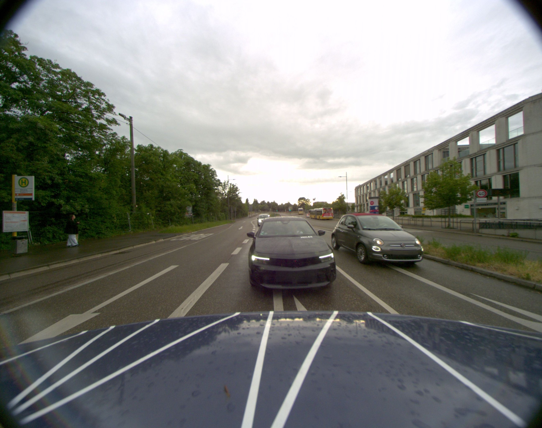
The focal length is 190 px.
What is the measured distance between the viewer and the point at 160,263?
23.8ft

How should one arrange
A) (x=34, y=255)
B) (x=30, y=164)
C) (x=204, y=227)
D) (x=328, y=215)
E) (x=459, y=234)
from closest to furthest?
(x=34, y=255) → (x=30, y=164) → (x=459, y=234) → (x=204, y=227) → (x=328, y=215)

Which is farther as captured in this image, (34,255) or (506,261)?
(34,255)

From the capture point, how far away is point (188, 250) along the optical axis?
387 inches

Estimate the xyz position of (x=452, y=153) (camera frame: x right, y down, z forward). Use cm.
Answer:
(3355, -1160, 3540)

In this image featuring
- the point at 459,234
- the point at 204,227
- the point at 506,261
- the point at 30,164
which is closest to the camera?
the point at 506,261

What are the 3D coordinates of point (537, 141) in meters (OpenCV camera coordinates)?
(32.26, -9.05, 23.09)

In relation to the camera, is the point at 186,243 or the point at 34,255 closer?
the point at 34,255

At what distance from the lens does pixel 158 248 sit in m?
10.7

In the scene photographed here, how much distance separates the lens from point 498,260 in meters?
5.70

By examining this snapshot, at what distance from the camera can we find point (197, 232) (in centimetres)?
1968

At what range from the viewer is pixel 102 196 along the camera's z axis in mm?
13874

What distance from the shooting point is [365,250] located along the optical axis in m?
5.46

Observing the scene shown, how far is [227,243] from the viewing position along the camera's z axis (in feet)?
38.0

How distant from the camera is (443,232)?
15.9 metres

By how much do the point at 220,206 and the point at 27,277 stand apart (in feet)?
136

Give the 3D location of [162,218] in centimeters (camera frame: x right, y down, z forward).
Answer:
(-1328, 26, 2308)

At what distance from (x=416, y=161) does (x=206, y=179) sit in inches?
1966

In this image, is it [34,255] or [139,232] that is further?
[139,232]

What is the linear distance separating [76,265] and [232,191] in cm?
5280

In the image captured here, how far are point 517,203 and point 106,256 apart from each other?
43.3 metres

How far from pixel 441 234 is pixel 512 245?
4.99 meters

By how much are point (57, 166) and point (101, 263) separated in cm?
849
